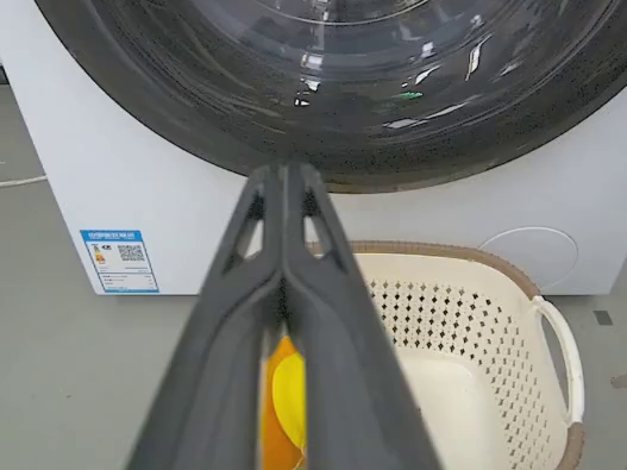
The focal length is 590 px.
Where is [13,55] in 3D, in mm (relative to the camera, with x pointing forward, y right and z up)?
(470, -258, 152)

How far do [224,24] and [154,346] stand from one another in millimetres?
398

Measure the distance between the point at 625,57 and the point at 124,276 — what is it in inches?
21.78

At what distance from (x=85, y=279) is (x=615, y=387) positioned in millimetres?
643

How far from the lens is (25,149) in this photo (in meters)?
0.983

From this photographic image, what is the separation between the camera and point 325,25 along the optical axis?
1.598 ft

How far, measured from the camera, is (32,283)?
77.2 centimetres

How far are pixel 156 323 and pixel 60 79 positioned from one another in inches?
13.20

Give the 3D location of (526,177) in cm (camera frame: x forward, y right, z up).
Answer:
(55.7, 20.1, 5.4)

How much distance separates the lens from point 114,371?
2.221 ft

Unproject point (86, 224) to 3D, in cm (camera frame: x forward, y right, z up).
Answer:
(62.1, -24.7, 1.1)

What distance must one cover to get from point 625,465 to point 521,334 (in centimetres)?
16.8

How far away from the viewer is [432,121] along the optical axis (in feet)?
1.503

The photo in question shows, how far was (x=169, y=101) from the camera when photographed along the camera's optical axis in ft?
1.515

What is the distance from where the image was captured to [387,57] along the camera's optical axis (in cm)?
48.8

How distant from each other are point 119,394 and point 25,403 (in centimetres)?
10.5

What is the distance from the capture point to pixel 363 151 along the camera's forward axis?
0.477 meters

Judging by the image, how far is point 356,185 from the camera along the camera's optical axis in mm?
507
